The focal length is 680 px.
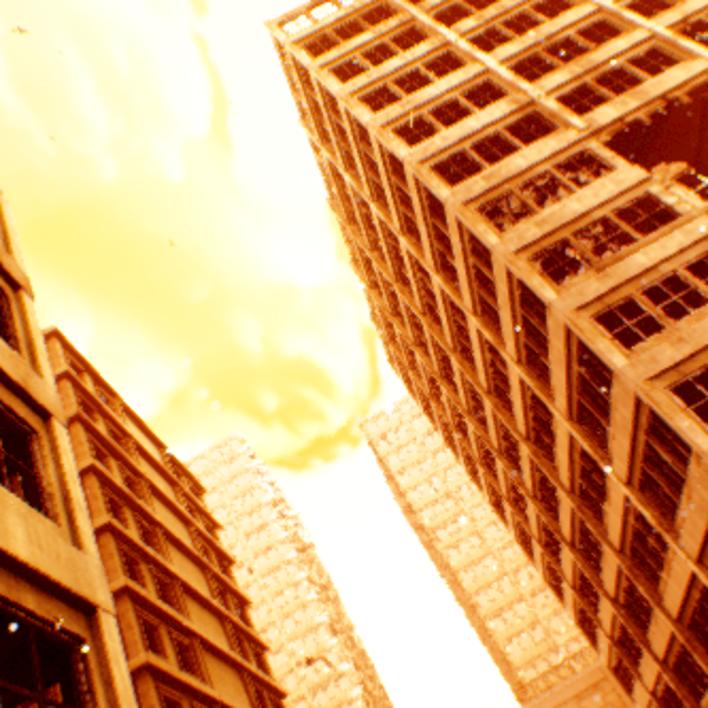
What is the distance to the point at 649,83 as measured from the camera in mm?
24303

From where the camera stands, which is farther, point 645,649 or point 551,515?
point 551,515

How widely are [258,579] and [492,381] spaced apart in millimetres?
56034

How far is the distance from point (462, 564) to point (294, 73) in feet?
173

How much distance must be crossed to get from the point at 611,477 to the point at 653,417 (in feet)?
9.50

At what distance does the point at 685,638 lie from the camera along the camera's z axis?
21023mm

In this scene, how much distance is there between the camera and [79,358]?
34.5 m

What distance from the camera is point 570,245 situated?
20.5 metres

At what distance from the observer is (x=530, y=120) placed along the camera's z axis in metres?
26.2

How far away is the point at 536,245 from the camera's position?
2078cm

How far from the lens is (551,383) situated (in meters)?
22.3

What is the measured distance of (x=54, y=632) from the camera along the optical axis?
603 centimetres

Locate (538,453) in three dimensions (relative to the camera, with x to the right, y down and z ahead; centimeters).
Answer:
(759, 420, 2716)

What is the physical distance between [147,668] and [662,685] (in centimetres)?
2114

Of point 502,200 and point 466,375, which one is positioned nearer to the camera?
point 502,200

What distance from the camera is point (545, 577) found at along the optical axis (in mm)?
38307

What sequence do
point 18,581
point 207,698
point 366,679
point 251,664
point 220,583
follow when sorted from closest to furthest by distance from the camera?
point 18,581
point 207,698
point 251,664
point 220,583
point 366,679

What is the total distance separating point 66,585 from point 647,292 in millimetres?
18160

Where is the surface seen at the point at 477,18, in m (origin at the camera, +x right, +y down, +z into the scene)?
(5.12, -13.33, 30.06)

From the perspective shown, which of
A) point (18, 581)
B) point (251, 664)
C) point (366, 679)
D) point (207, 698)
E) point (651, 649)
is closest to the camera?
point (18, 581)

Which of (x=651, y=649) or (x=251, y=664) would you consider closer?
(x=651, y=649)

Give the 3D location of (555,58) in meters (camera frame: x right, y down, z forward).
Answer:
(7.57, -10.65, 26.98)

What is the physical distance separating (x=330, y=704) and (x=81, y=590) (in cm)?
6673
